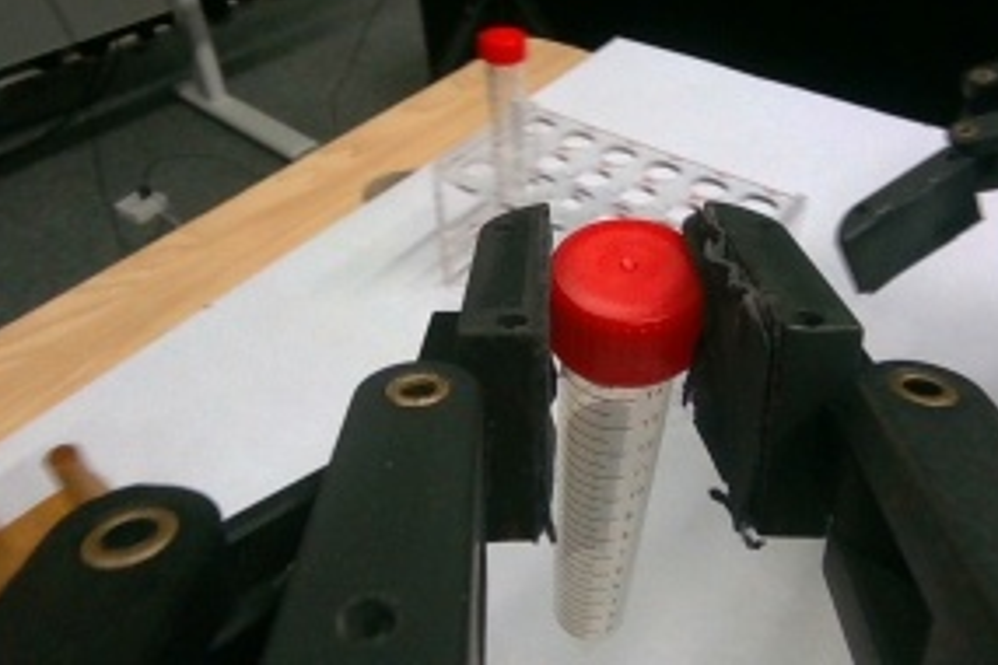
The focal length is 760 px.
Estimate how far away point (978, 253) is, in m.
0.42
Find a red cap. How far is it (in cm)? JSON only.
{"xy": [628, 288], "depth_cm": 8.6}
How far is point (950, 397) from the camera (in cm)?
6.8
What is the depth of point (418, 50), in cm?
202.7
